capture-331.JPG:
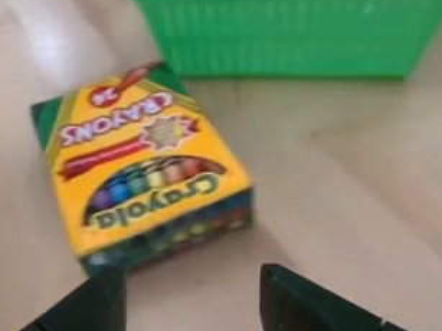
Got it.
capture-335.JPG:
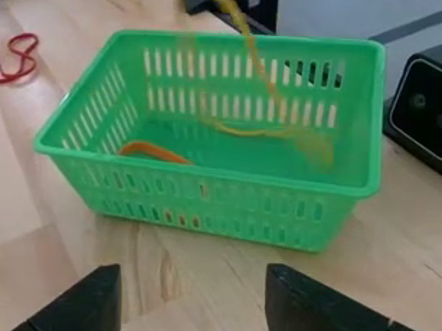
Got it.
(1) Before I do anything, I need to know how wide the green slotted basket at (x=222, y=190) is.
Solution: 6.0 in
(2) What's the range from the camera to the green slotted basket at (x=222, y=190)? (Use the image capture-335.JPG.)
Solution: 7.9 in
